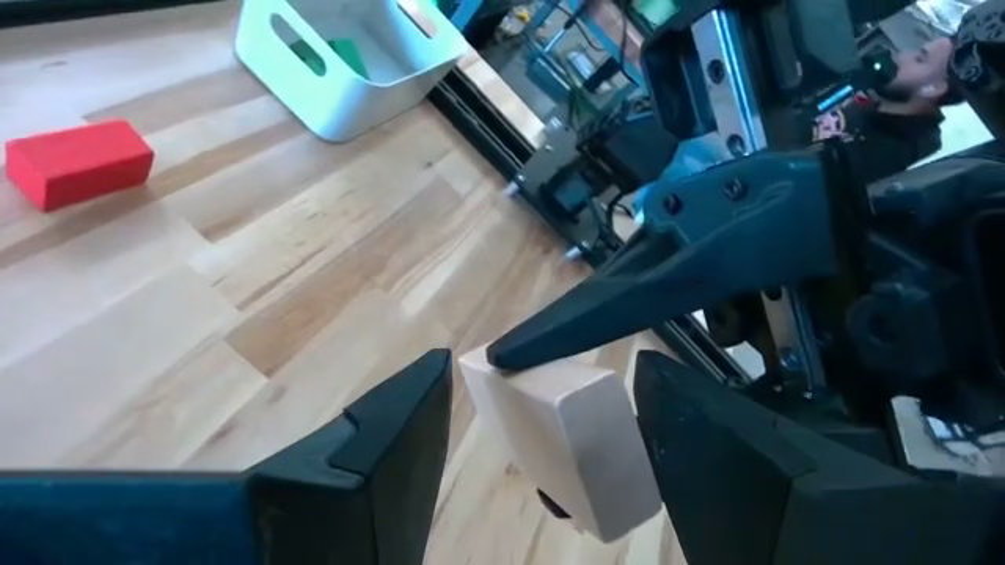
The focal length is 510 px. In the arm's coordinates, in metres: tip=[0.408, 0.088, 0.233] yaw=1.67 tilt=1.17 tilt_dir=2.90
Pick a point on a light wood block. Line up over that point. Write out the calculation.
Light wood block: pixel (573, 432)
Spot straight below the gripper: (552, 375)
Gap right in the image: about -0.005 m, ignoring height (the point only appears right of the landing spot because of the viewpoint)
Gap up in the image: about -0.018 m
Image right, in the arm's axes = (cos(yaw), sin(yaw)) = (cos(1.67), sin(1.67)) = (-0.099, 0.995)
Image up, in the arm's axes = (-sin(yaw), cos(yaw)) = (-0.995, -0.099)
Move = gap right * image right + gap up * image up = -0.005 * (-0.099, 0.995) + (-0.018) * (-0.995, -0.099) = (0.018, -0.003) m
Goal = tip + move = (0.408, 0.088) + (0.018, -0.003) = (0.426, 0.085) m
Length of the move = sqrt(0.018^2 + (-0.003)^2) = 0.018 m
Lined up to begin with (within 0.02 m)? 0.018 < 0.02, so yes
